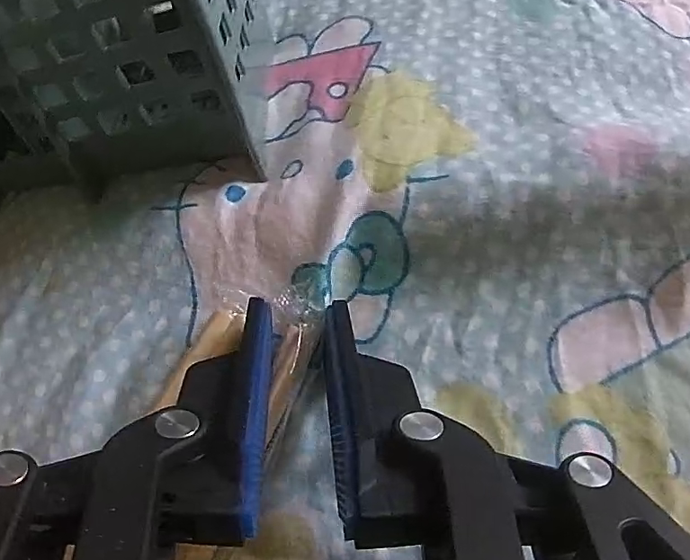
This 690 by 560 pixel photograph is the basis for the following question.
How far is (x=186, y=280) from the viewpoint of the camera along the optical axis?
14.0 centimetres

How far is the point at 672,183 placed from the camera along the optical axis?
0.118 metres

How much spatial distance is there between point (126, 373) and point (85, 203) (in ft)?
0.204

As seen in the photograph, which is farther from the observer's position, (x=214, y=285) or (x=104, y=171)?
(x=104, y=171)

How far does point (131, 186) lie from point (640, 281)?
0.476 ft

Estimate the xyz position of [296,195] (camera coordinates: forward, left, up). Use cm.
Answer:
(14.3, 1.3, 2.2)

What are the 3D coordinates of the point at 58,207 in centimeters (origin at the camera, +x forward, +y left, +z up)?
(16.3, 9.4, 2.1)

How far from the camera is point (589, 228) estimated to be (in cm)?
12.4

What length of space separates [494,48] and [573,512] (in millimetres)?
145

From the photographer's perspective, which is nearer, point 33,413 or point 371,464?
point 371,464

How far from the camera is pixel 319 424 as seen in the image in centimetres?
12.1

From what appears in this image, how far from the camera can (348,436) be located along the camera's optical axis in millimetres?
82

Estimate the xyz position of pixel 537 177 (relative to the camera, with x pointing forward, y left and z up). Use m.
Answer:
(0.127, -0.047, 0.023)

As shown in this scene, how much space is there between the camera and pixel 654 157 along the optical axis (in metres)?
0.121

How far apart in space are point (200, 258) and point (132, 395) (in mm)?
40

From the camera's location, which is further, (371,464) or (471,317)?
(471,317)

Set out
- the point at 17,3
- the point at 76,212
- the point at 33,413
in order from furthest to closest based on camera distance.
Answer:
the point at 76,212 → the point at 33,413 → the point at 17,3

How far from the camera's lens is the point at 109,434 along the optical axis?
0.412 feet

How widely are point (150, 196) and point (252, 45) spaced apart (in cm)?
5.5

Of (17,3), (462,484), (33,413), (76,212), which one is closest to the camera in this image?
(462,484)

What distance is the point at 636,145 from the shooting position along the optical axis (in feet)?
0.407

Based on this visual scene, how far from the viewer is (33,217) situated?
163 millimetres

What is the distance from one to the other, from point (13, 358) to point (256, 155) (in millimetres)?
93
